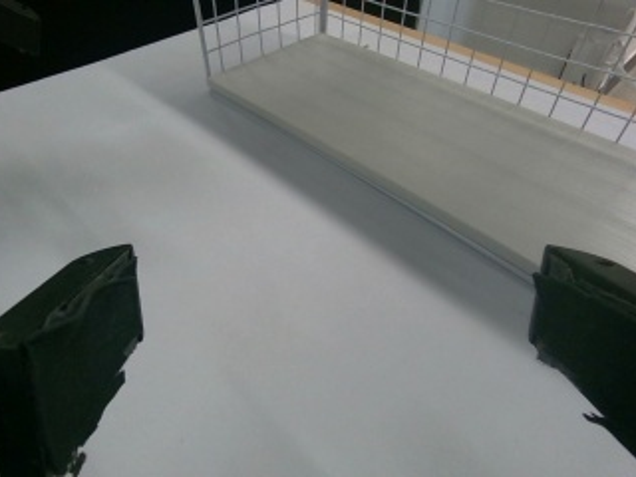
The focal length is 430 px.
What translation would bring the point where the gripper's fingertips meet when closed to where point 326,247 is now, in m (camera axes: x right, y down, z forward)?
(0.002, -0.001, 0.162)

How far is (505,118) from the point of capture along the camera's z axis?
350 mm

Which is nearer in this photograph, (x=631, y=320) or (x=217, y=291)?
(x=631, y=320)

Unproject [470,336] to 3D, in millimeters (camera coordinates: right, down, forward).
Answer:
(80, 52, 231)

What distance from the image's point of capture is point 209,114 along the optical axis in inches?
15.03

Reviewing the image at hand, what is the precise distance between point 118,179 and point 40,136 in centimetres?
10.4

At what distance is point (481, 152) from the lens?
0.319 m

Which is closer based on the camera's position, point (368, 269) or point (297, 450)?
point (297, 450)

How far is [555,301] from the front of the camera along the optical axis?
8.5cm

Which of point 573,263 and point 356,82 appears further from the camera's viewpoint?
point 356,82

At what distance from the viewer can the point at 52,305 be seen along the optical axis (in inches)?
2.56

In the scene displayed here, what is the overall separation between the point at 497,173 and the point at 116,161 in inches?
11.25

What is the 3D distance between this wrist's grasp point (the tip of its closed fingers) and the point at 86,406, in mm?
64

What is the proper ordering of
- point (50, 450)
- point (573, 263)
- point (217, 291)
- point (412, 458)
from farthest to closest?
point (217, 291), point (412, 458), point (573, 263), point (50, 450)

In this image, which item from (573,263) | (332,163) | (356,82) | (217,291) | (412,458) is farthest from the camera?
(356,82)

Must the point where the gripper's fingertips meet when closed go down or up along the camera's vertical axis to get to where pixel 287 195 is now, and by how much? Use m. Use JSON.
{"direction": "up", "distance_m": 0.037}

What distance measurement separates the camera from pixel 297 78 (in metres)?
0.399

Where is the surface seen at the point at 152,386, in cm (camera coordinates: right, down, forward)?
(-8.3, 7.4, 21.1)

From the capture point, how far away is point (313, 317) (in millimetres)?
240

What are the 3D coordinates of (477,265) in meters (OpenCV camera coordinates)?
(0.095, 0.016, 0.264)

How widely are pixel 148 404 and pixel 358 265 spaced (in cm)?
13.8

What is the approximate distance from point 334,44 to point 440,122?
172 mm

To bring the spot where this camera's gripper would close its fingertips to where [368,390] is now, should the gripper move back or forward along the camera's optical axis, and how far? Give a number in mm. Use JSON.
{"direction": "forward", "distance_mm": 98}

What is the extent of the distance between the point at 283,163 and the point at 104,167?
0.140 meters

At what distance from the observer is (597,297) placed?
0.076 metres

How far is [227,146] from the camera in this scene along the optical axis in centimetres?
34.9

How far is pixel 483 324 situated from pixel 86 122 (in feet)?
1.174
